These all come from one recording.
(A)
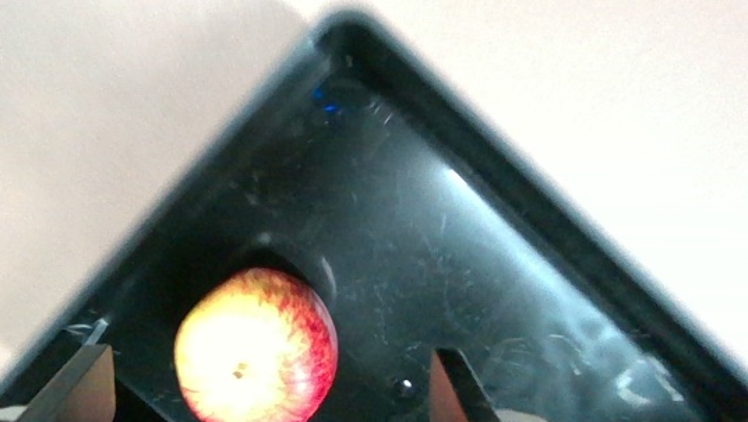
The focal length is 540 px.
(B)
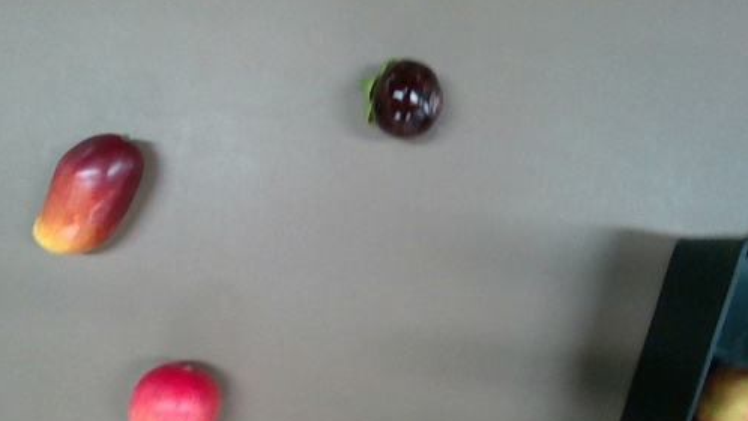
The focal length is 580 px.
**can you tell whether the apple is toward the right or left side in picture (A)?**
Left

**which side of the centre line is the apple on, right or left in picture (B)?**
Right

